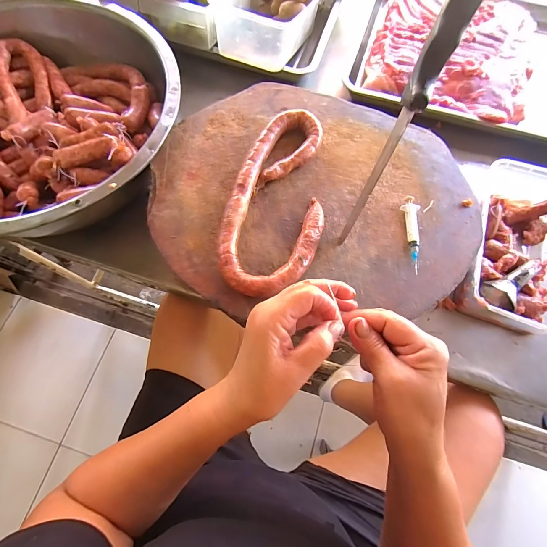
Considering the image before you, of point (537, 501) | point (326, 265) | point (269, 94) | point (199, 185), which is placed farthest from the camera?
point (537, 501)

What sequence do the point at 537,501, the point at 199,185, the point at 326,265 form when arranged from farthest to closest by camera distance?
the point at 537,501, the point at 199,185, the point at 326,265

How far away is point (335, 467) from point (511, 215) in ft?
1.628

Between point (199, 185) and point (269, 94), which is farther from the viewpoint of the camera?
point (269, 94)

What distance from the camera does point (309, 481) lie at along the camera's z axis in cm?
43.4

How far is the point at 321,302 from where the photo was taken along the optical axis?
9.48 inches

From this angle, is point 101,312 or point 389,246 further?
point 101,312

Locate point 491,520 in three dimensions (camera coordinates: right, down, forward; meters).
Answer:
(0.685, 0.776, 0.947)

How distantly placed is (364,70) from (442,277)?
17.85 inches

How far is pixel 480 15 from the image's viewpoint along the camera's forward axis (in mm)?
610

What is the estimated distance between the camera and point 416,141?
46.0cm

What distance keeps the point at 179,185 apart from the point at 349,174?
24.5 cm

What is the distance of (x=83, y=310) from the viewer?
112.8 cm

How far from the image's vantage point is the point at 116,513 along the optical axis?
0.856 ft

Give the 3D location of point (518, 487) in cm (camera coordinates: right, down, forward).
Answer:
(75.9, 66.3, 93.5)

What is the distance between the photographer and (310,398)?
1016 mm

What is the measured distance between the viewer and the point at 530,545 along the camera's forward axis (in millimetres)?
908

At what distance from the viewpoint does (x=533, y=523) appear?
0.914 m

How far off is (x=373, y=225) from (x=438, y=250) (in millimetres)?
94

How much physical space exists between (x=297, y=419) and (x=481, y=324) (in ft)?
2.333

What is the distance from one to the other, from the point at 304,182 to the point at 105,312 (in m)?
1.031

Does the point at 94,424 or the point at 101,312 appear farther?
the point at 101,312

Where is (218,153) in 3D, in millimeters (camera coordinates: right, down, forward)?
(-81, -178, 446)
